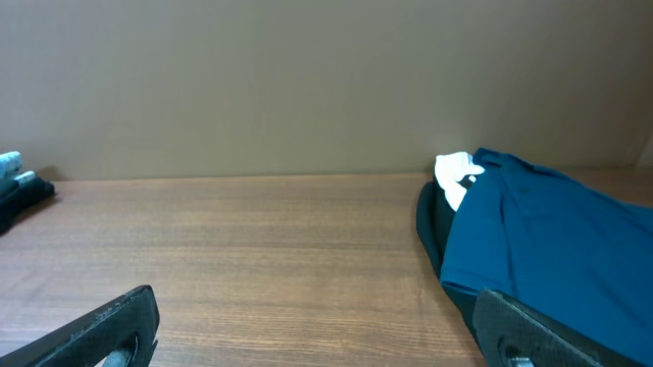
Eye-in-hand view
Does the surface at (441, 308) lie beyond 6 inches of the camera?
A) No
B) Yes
B) Yes
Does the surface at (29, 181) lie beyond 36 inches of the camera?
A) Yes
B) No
B) No
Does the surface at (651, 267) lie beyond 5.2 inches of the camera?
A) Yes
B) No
A) Yes
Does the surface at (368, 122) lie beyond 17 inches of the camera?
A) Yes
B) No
A) Yes
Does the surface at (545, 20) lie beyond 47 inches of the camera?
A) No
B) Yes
A) No
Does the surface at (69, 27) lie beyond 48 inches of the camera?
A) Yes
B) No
B) No
